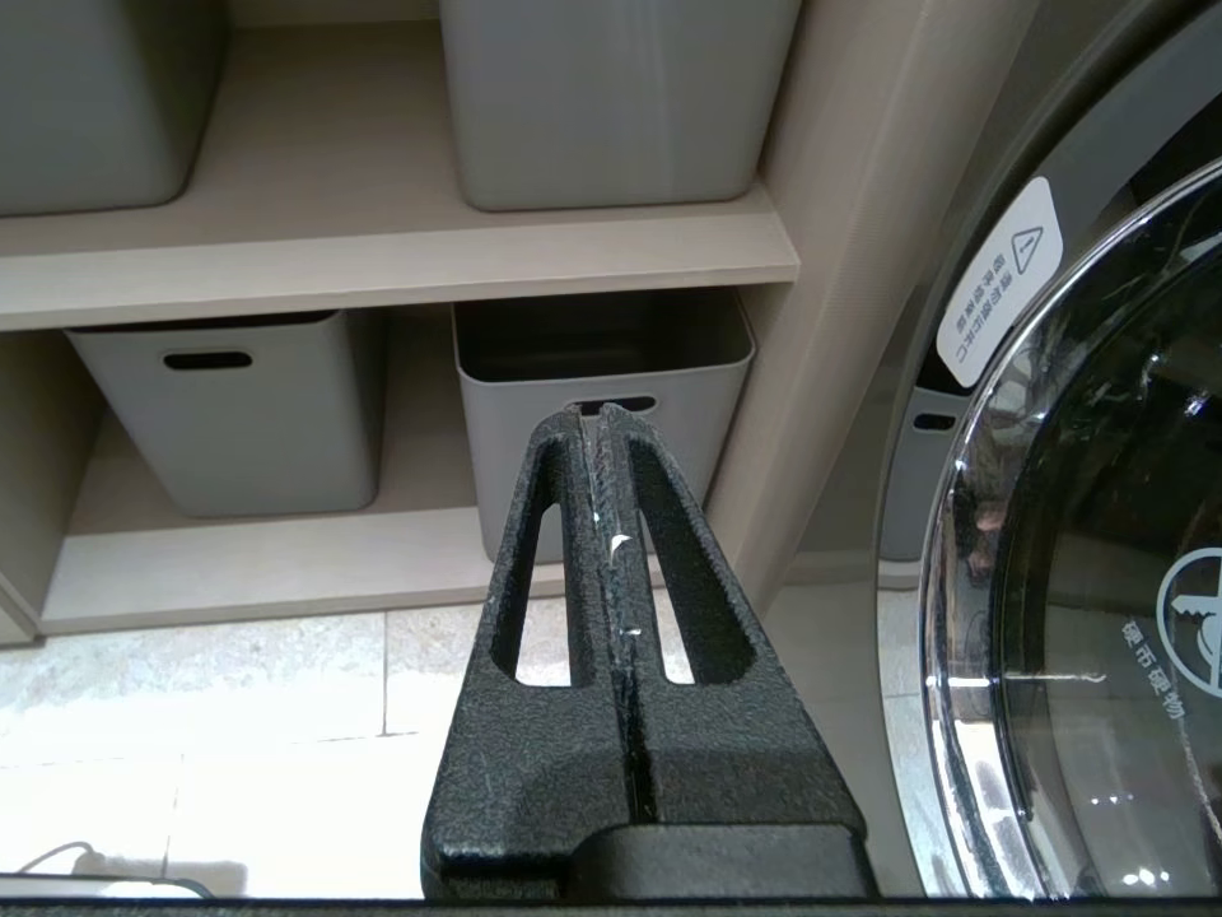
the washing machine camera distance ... 37.1 cm
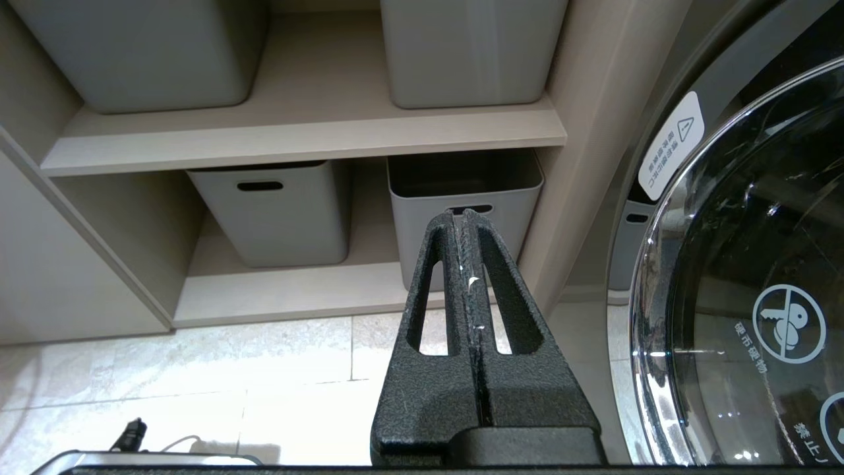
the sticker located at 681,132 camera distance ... 33.7 cm
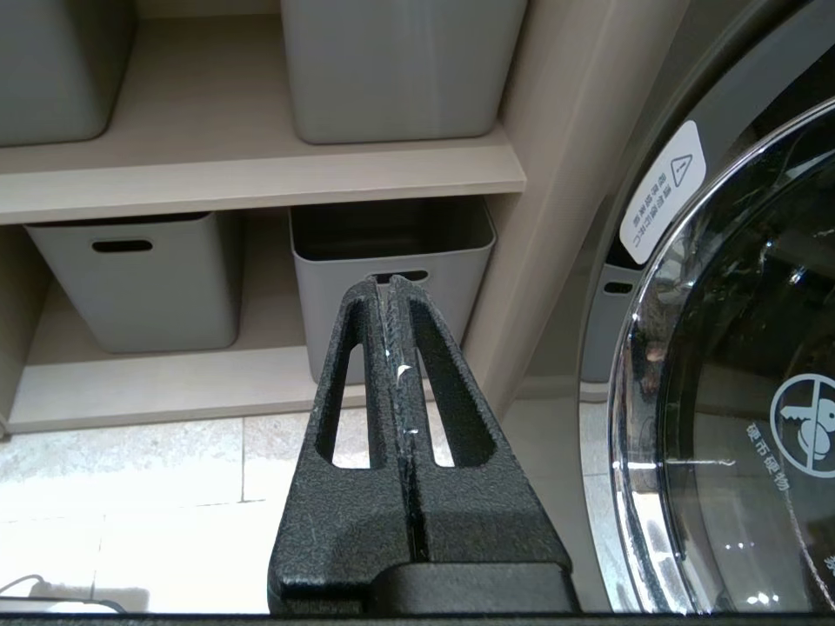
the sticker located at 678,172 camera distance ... 33.7 cm
